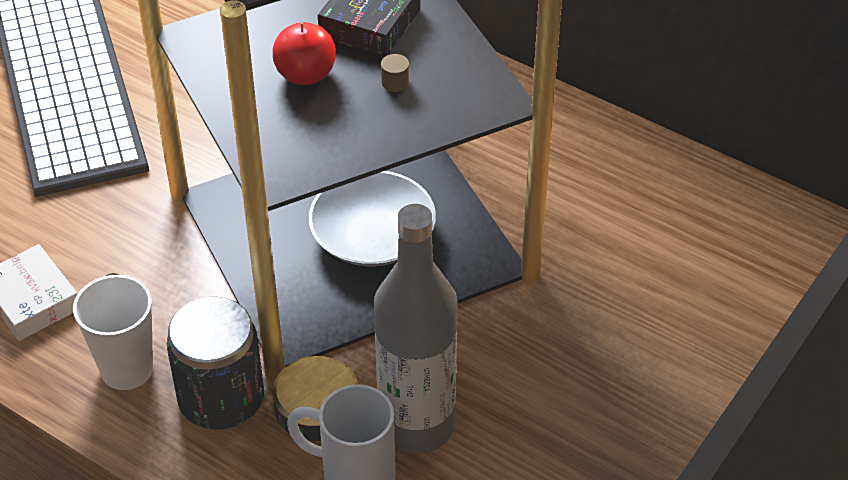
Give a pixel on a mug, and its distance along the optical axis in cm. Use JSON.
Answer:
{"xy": [352, 425], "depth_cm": 155.8}

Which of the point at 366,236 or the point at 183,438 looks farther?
the point at 366,236

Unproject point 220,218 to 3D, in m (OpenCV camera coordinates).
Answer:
(-0.224, -0.024, 1.786)

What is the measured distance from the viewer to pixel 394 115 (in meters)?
1.554

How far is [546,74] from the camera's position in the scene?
150.7 cm

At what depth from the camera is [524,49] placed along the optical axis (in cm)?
194.4

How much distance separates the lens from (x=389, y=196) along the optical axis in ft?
5.877

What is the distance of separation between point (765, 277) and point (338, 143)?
0.508m

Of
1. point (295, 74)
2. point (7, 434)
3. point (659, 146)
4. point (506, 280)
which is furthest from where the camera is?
point (7, 434)

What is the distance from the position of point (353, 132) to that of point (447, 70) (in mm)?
125

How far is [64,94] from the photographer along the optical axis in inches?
75.08

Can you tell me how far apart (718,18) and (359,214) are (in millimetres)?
441

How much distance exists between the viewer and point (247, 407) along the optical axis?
159.3cm

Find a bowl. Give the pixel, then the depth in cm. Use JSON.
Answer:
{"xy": [365, 217], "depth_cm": 178.1}

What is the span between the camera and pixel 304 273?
5.686ft

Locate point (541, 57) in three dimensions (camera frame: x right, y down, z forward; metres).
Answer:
(0.108, -0.168, 1.493)

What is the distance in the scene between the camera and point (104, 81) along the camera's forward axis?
1.918m

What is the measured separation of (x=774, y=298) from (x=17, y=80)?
909mm

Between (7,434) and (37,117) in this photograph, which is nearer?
(37,117)
